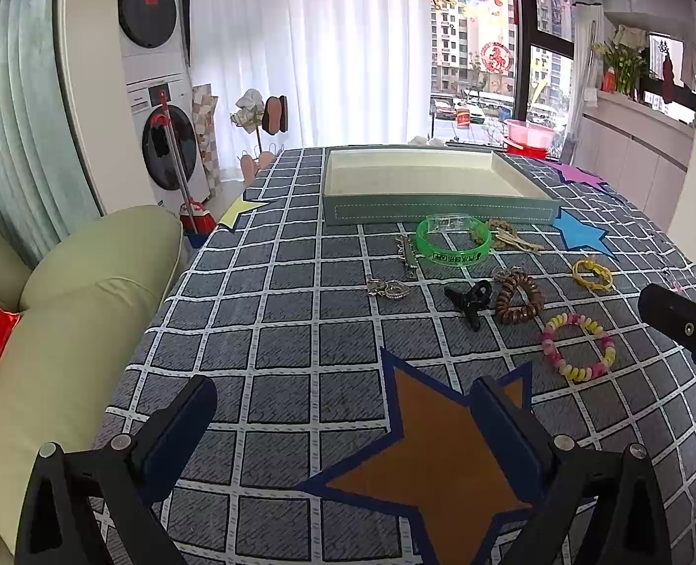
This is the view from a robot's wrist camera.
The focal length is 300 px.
Prompt: Distance of pixel (229, 112) from the lens?
Response: Close to 173.2 cm.

Prompt: Given pixel (223, 506) and pixel (425, 168), return the one farther from the camera.
Response: My answer is pixel (425, 168).

Prompt: distance from camera to the orange star near (437, 451)?
Response: About 13.8 cm.

Prompt: Measure how much further back pixel (110, 222) is relative to pixel (531, 313).
Response: Approximately 33.0 cm.

Prompt: Say the depth of pixel (557, 438).
Response: Its depth is about 6.1 cm.

Prompt: Could you estimate how far pixel (498, 347) is from the camera?
Response: Around 18.7 cm.

